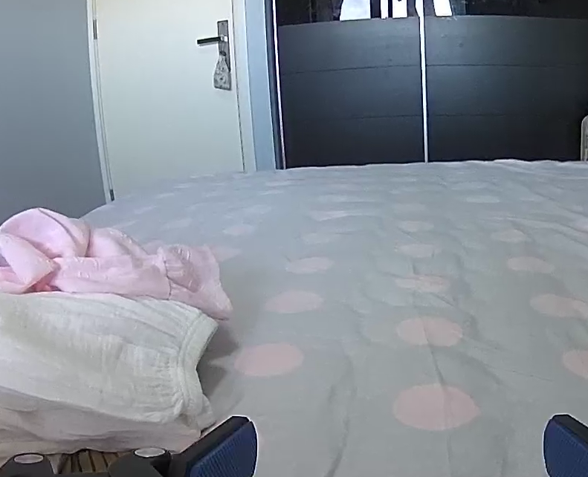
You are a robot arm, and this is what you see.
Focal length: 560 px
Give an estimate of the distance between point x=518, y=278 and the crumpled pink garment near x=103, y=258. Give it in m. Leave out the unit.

0.54

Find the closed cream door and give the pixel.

x=170, y=13

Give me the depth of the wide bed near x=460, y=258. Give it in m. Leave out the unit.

0.82

